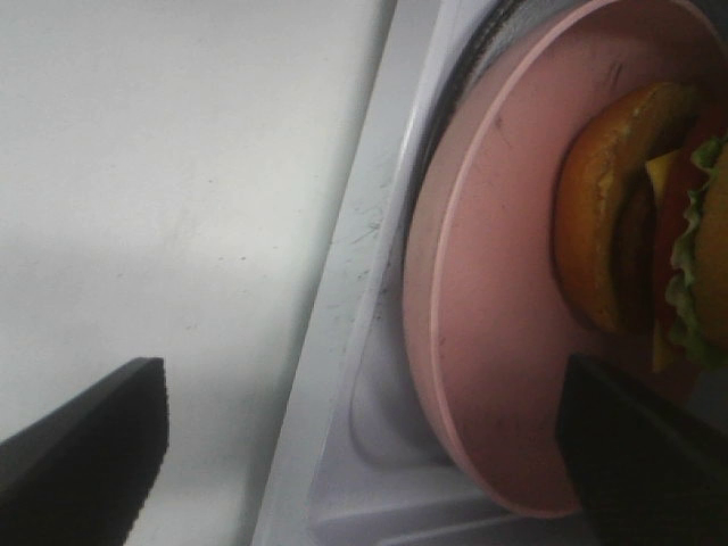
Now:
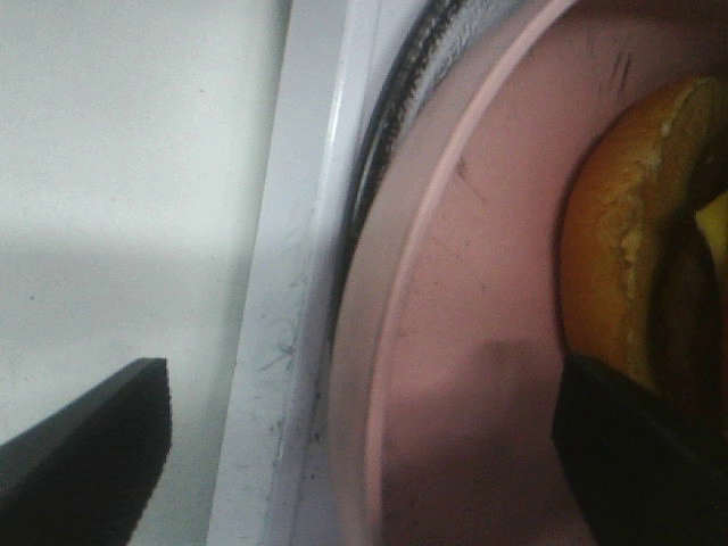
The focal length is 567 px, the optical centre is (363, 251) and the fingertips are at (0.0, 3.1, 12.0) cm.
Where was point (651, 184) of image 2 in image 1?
[622, 146]
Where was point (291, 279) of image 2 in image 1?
[382, 182]
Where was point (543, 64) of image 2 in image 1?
[558, 61]
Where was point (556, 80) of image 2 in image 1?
[567, 73]
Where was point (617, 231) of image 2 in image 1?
[596, 173]
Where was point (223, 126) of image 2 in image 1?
[338, 84]
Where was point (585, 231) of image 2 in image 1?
[575, 175]
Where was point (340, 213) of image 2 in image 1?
[420, 140]
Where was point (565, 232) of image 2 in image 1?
[563, 178]
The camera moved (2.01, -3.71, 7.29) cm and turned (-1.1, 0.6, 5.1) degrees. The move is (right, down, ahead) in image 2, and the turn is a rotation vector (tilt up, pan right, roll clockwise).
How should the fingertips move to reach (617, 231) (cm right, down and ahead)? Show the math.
In image 1: (596, 173)
Lens distortion: small
Corrected for the turn = (596, 173) rotated by (1.1, -0.6, -5.1) degrees = (582, 142)
Disparity in y = 142 - 231 = -89 px
Pixels from centre = 142 - 251 = -109 px
Depth = (focal length * move down - pixels from centre * move ahead) / disparity = (567 * (-3.71) - (-109) * 7.29) / (-89) = (-2103.57 - (-794.61)) / (-89) = -1308.96 / (-89) = 14.7 cm
Right of the camera = (x - centre x) * depth / focal length = (617 - 363) * 14.7 / 567 = 6.6 cm
Down from the camera = (y - centre y) * depth / focal length = (231 - 251) * 14.7 / 567 = -0.5 cm
Offset = (right, down, depth) - fingertips = (6.6, -0.5, 14.7) - (0.0, 3.1, 12.0) = (6.6, -3.6, 2.7) cm
Would closing now pinch that exact spot? no
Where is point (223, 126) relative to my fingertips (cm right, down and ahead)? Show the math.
In image 1: (338, 84)
Lens distortion: small
Corrected for the turn = (338, 84) rotated by (1.1, -0.6, -5.1) degrees = (317, 75)
Disparity in x = 317 - 223 = 94 px
Pixels from centre = 317 - 363 = -46 px
Depth = (focal length * move right - pixels from centre * move ahead) / disparity = (567 * 2.01 - (-46) * 7.29) / 94 = (1139.67 - (-335.34)) / 94 = 1475.01 / 94 = 15.7 cm
Right of the camera = (x - centre x) * depth / focal length = (223 - 363) * 15.7 / 567 = -3.9 cm
Down from the camera = (y - centre y) * depth / focal length = (126 - 251) * 15.7 / 567 = -3.5 cm
Offset = (right, down, depth) - fingertips = (-3.9, -3.5, 15.7) - (0.0, 3.1, 12.0) = (-3.9, -6.6, 3.7) cm
Would closing now pinch that exact spot? no
